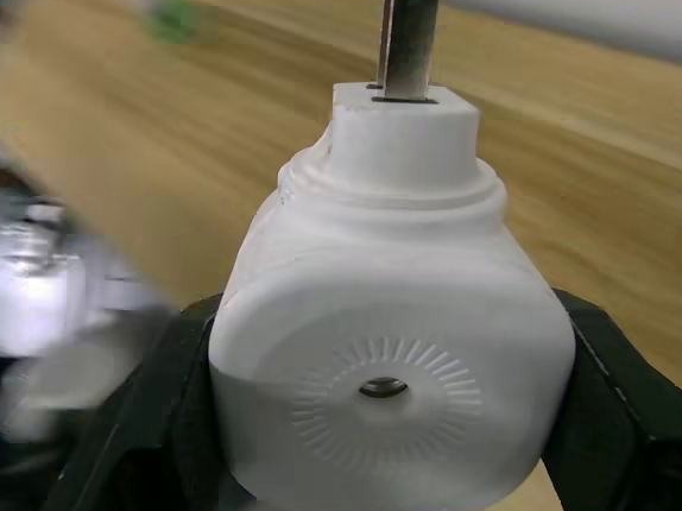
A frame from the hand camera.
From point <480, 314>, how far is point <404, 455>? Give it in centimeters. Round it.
approximately 3 cm
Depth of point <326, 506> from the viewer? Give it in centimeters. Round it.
approximately 8 cm
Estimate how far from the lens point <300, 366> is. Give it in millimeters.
approximately 67 mm
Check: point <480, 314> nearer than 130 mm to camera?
yes
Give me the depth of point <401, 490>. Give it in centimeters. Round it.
approximately 8 cm
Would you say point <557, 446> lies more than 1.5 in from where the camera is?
yes
